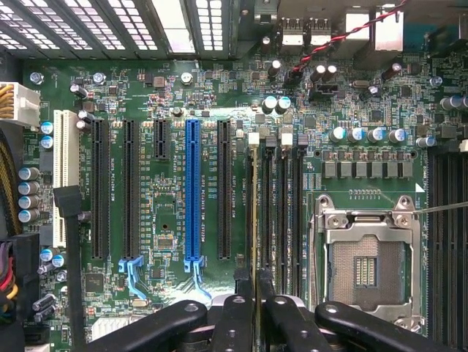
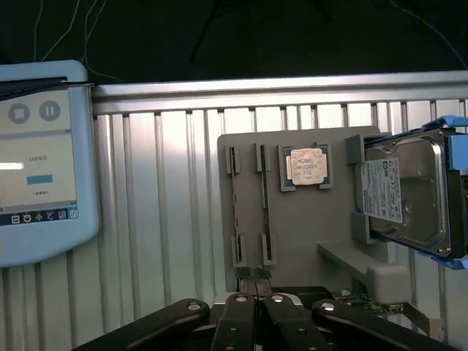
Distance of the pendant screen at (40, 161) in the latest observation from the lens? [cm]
~32.6cm
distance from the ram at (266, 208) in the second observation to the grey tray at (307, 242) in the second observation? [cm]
~7.2cm
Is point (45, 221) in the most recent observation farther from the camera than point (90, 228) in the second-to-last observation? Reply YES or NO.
YES
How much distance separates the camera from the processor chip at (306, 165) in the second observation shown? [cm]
~34.8cm
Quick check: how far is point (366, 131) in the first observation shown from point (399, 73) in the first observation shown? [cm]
~4.7cm
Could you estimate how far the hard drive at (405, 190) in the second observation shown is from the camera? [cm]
~25.8cm
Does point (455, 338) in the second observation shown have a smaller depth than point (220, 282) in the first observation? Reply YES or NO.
NO
